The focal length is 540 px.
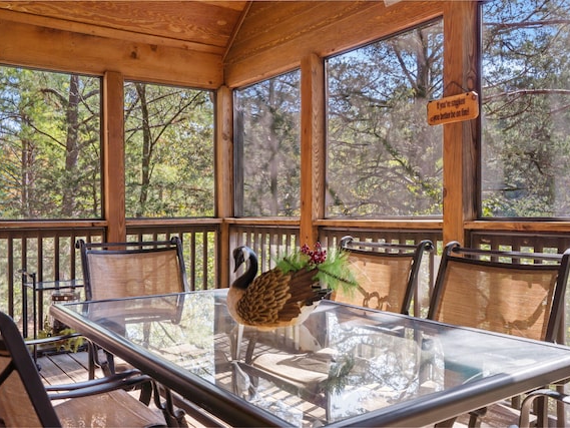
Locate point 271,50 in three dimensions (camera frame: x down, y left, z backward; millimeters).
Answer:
(-1350, 107, -4459)

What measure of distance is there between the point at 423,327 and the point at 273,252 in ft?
9.08

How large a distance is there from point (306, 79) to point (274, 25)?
2.33 feet

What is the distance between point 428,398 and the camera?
1.09 m

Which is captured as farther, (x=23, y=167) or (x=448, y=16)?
(x=23, y=167)

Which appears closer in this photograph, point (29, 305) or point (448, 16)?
point (448, 16)

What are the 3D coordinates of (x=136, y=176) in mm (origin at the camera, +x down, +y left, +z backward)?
(-320, 1278, -4669)

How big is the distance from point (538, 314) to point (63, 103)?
3836mm

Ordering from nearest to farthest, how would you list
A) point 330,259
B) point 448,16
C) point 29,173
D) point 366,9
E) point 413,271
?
point 330,259 < point 413,271 < point 448,16 < point 366,9 < point 29,173

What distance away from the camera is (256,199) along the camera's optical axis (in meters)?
4.85

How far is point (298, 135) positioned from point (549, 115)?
81.3 inches

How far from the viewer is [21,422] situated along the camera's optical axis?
1.10 meters

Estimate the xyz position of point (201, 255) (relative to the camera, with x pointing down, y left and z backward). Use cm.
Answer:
(38, 78, -506)

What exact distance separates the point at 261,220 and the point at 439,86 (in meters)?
2.00

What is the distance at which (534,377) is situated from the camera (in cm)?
127

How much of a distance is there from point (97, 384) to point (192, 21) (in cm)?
383

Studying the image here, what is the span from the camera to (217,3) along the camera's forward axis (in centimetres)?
469

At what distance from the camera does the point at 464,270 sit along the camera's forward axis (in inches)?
84.3

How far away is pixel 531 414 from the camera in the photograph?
225 centimetres

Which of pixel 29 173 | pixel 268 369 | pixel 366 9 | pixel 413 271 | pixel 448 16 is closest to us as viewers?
pixel 268 369

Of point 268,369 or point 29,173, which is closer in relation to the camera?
point 268,369

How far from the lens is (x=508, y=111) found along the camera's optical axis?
9.24 feet

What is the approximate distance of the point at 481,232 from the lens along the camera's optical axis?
2.90 m
